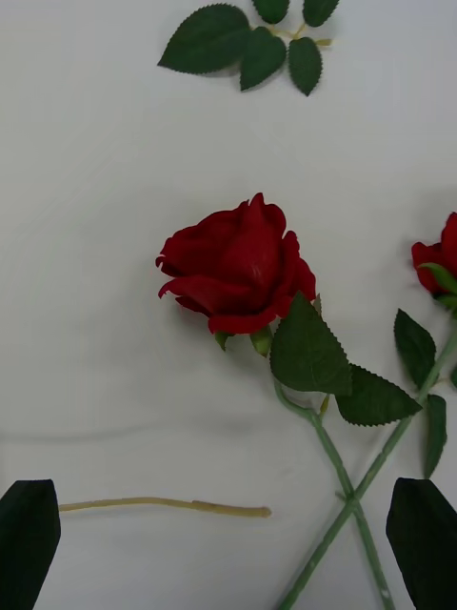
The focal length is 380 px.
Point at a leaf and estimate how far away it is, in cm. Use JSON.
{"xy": [214, 36], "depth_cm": 27.5}
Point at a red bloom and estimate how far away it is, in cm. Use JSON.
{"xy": [242, 270], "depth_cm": 19.7}
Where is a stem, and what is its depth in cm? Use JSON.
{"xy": [330, 535], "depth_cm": 23.7}
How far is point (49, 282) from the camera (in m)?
0.234
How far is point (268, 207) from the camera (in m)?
0.207
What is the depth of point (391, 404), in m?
0.200
